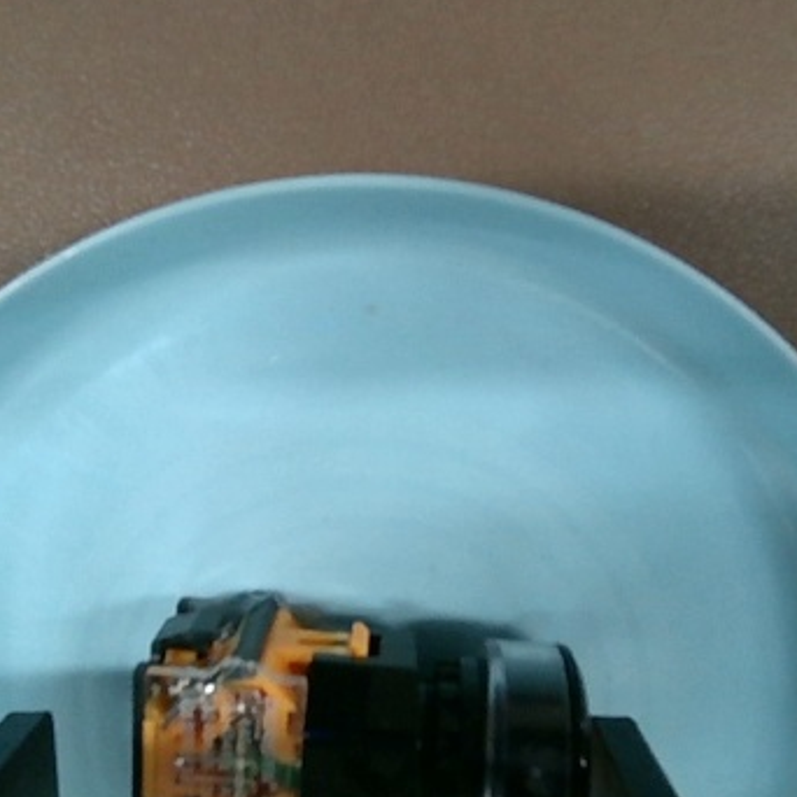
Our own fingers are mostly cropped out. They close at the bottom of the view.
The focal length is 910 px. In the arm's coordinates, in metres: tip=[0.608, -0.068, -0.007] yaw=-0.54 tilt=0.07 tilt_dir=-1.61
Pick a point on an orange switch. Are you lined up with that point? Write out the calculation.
Orange switch: pixel (255, 753)
Going straight down, the gripper lands at: (321, 766)
Offset right in the picture ≈ -0.008 m
Offset up in the picture ≈ 0.020 m
Picture right, in the arm's axes = (cos(yaw), sin(yaw)) = (cos(-0.54), sin(-0.54)) = (0.858, -0.514)
Picture up, in the arm's axes = (-sin(yaw), cos(yaw)) = (0.514, 0.858)
Move = offset right × picture right + offset up × picture up = -0.008 × (0.858, -0.514) + 0.020 × (0.514, 0.858) = (0.003, 0.021) m
Target = tip + move = (0.608, -0.068) + (0.003, 0.021) = (0.611, -0.047) m
Length of the move = √(0.003² + 0.021²) = 0.021 m
Lined up (within 0.02 m)? 0.021 ≥ 0.02, so no
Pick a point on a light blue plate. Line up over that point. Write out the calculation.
Light blue plate: pixel (395, 369)
Going straight down, the gripper lands at: (321, 766)
Offset right in the picture ≈ 0.014 m
Offset up in the picture ≈ 0.072 m
Picture right, in the arm's axes = (cos(yaw), sin(yaw)) = (cos(-0.54), sin(-0.54)) = (0.858, -0.514)
Picture up, in the arm's axes = (-sin(yaw), cos(yaw)) = (0.514, 0.858)
Move = offset right × picture right + offset up × picture up = 0.014 × (0.858, -0.514) + 0.072 × (0.514, 0.858) = (0.049, 0.055) m
Target = tip + move = (0.608, -0.068) + (0.049, 0.055) = (0.657, -0.013) m
Length of the move = √(0.049² + 0.055²) = 0.074 m
Lined up before the move (within 0.02 m)? 0.074 ≥ 0.02, so no
